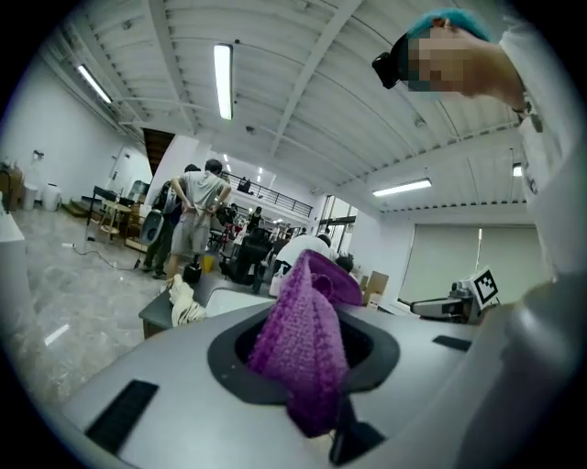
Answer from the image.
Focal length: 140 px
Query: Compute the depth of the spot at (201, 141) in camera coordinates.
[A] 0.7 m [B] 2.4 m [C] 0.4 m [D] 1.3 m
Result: B
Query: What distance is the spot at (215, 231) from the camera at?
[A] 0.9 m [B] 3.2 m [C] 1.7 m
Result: B
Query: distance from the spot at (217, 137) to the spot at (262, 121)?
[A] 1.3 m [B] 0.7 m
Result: A
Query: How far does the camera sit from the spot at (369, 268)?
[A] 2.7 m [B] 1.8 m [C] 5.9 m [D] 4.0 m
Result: D
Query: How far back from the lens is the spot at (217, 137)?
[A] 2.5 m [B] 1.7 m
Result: A
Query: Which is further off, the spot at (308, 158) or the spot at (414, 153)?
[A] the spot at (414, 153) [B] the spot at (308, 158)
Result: B
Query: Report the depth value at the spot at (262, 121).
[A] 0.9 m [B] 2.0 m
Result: B
